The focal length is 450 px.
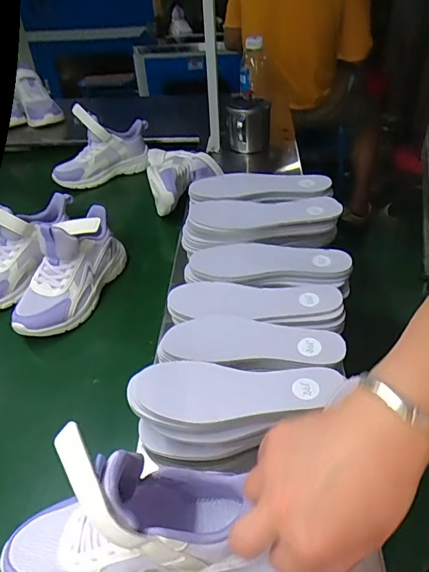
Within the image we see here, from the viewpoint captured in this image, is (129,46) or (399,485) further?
(129,46)

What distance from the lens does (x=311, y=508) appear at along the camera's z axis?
221 mm

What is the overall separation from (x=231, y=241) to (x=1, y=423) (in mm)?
400

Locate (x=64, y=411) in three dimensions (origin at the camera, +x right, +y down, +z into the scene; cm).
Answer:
(-18.7, 15.7, 56.0)

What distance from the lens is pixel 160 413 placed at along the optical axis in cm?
44.0

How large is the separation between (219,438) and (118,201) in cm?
80.8

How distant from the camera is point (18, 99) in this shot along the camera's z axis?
1227mm

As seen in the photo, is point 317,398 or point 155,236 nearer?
point 317,398

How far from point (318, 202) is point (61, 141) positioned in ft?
2.722

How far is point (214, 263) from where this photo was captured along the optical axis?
0.660m

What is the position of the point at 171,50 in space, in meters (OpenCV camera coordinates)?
(-0.250, -1.369, 2.607)

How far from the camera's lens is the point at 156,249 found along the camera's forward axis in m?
0.871

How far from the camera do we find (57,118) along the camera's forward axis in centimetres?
122.3

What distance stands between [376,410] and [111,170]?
935mm

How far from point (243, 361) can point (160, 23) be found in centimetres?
245.1

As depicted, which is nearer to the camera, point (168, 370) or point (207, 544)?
point (207, 544)

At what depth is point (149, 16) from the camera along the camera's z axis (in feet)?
7.732

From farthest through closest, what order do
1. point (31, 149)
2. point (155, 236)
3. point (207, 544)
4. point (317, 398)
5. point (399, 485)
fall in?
1. point (31, 149)
2. point (155, 236)
3. point (317, 398)
4. point (207, 544)
5. point (399, 485)

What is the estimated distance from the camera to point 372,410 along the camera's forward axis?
0.237 metres

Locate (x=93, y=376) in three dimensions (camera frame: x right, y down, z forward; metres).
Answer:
(-0.163, 0.122, 0.607)

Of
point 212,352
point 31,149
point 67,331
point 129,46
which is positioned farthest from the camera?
point 129,46

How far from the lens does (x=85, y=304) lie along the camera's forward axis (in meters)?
0.681

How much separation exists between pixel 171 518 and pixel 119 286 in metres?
0.436
